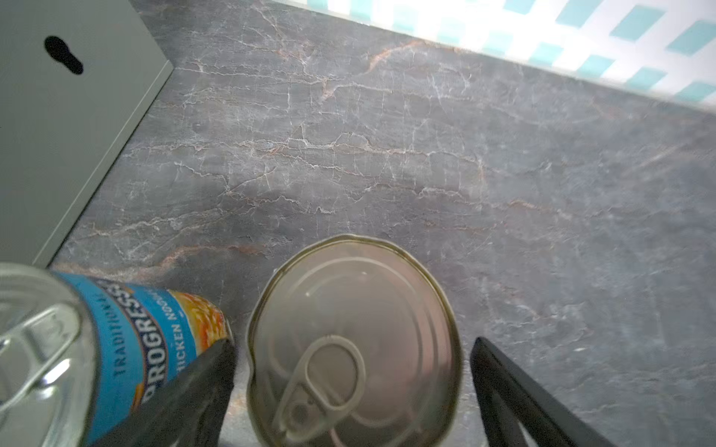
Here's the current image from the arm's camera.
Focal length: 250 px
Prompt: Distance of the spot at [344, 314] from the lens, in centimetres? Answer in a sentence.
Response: In camera coordinates, the spot at [344, 314] has a depth of 9.0 cm.

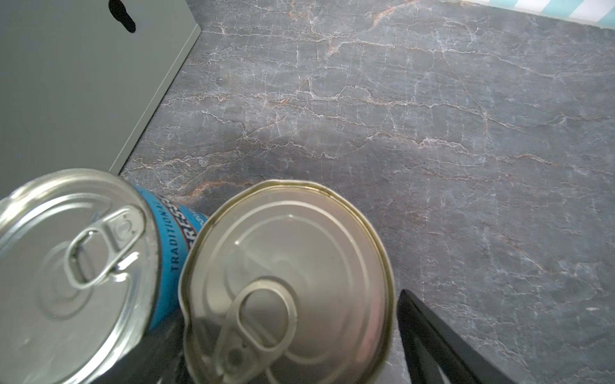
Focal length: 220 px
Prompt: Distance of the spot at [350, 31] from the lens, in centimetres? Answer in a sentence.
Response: In camera coordinates, the spot at [350, 31] has a depth of 25.0 cm.

